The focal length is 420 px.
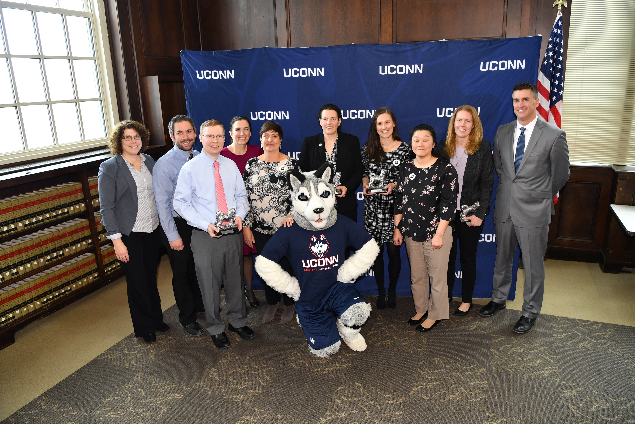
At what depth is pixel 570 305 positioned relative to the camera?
3.60 meters

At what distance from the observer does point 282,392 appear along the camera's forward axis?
8.57 ft

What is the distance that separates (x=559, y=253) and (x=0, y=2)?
6051mm

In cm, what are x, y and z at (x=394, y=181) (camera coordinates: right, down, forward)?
(61, -24, 328)

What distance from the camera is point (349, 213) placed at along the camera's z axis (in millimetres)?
3365

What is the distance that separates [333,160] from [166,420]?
2082mm

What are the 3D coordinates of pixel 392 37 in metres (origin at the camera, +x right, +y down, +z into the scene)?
(0.87, -2.03, 4.83)

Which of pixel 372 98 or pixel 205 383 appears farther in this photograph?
pixel 372 98

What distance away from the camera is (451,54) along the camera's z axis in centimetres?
342

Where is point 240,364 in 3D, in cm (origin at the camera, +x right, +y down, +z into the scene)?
(-54, 107, 291)

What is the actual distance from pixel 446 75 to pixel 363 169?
1070 millimetres

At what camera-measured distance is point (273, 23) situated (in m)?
5.24

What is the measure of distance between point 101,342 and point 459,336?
2795 mm

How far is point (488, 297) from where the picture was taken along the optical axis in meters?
3.78

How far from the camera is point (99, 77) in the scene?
4660mm

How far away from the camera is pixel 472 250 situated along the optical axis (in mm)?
3344

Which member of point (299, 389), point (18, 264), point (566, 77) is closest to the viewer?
point (299, 389)

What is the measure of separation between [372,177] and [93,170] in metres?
2.85

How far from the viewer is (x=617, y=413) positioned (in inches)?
91.7

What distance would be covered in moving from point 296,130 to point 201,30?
271cm

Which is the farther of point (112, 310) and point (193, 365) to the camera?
point (112, 310)

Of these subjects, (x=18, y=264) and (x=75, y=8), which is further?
(x=75, y=8)

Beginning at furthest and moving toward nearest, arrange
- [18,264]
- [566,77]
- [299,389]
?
[566,77], [18,264], [299,389]
